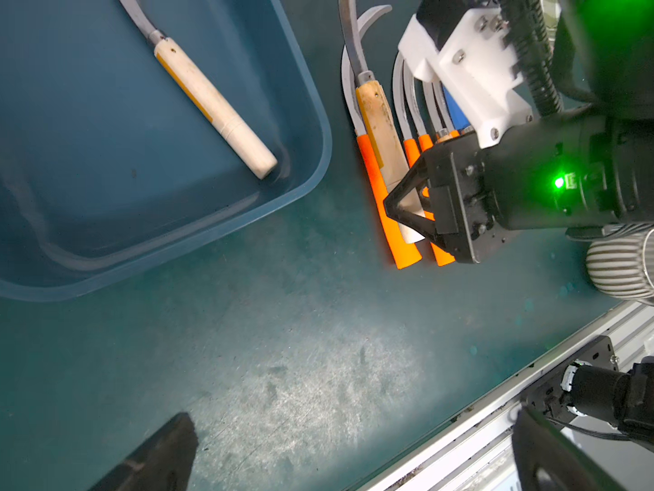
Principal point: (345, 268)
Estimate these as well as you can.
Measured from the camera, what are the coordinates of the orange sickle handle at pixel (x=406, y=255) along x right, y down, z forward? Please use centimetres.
6.8, -1.0, 33.3
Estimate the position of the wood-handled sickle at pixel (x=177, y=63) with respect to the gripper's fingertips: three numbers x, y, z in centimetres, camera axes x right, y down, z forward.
-14.3, -21.2, 16.3
